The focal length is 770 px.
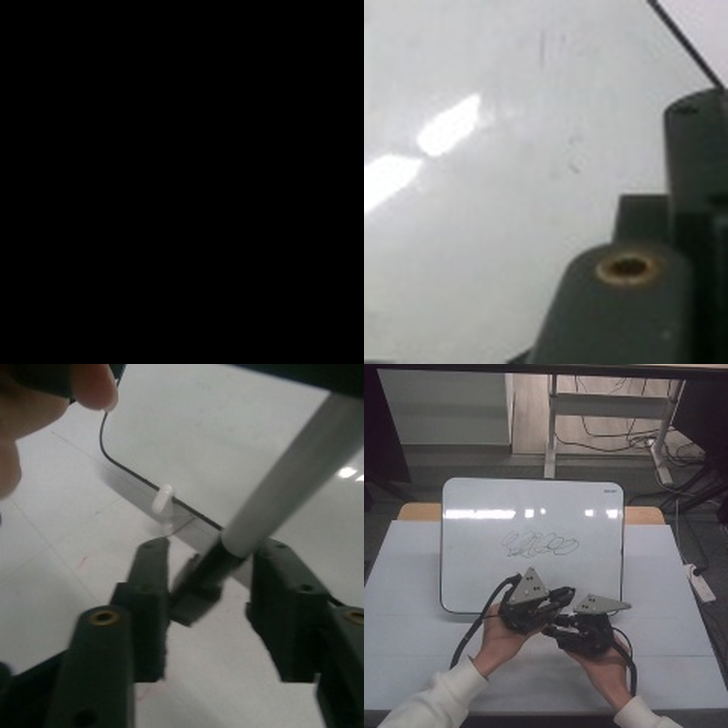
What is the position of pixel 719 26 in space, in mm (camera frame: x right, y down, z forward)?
(102, -92, 446)

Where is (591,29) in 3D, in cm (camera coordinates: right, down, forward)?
(1.6, -4.9, 25.6)

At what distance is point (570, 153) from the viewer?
0.236 meters

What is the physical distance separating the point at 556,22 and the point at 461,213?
7.3 centimetres

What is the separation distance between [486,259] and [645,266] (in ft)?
0.446

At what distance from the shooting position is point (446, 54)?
232mm

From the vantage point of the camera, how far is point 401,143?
0.712 ft

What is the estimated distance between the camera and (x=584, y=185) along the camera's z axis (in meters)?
0.234

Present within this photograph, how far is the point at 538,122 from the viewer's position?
236 mm

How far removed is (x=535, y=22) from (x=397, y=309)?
0.099 metres

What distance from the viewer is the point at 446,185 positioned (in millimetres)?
218

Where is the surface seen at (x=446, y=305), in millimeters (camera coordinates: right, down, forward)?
(-24, 32, 206)

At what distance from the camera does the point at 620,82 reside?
253 millimetres

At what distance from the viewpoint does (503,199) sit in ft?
0.731

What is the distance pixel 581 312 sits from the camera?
0.074 metres

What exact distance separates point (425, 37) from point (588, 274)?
0.164 m
